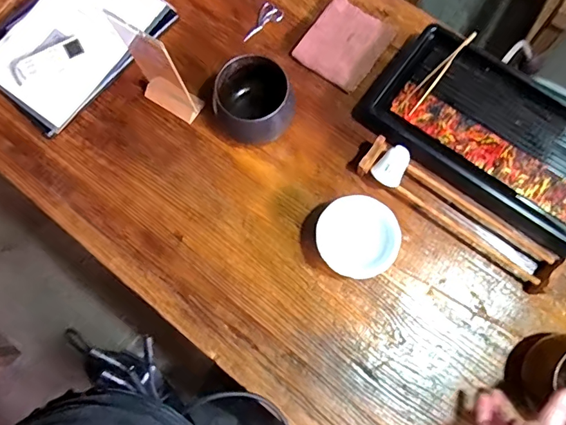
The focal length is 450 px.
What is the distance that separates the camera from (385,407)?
0.689 meters

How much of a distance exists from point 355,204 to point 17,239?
129.2 centimetres

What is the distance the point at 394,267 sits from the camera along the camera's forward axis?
735 mm

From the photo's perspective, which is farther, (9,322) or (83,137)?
(9,322)

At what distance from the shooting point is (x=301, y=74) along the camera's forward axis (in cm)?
79.6

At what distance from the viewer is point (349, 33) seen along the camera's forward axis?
80.0cm

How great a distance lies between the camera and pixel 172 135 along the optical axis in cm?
78.7

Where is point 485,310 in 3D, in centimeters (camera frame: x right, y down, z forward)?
(31.9, 15.5, 71.4)

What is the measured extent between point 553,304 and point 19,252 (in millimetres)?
1522

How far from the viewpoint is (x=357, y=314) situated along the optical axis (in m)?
0.718

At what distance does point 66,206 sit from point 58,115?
6.28 inches

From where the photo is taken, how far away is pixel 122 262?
2.417ft

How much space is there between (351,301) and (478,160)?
0.974 ft

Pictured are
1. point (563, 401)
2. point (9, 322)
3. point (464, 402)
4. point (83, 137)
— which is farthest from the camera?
point (9, 322)

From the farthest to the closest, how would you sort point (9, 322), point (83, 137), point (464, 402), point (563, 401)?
1. point (9, 322)
2. point (83, 137)
3. point (464, 402)
4. point (563, 401)

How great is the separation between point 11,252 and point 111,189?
3.192ft

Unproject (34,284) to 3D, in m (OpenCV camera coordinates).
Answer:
(-0.825, 0.239, 1.497)

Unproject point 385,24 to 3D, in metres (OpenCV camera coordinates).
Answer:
(0.184, -0.336, 0.811)

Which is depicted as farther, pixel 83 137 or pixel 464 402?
pixel 83 137

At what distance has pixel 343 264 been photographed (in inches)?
26.43

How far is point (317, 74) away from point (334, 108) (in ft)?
0.226

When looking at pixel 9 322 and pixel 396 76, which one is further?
pixel 9 322

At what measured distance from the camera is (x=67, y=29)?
79.9cm
